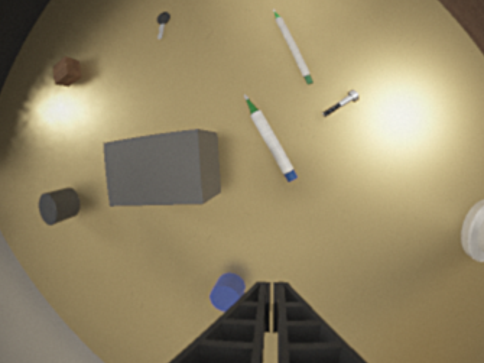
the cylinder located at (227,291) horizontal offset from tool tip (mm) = left 55
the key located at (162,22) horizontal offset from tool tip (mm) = left 148
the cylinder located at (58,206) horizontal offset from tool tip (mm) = left 310
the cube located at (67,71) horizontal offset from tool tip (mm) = left 300
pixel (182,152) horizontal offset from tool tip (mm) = left 88
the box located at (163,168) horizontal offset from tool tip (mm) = left 109
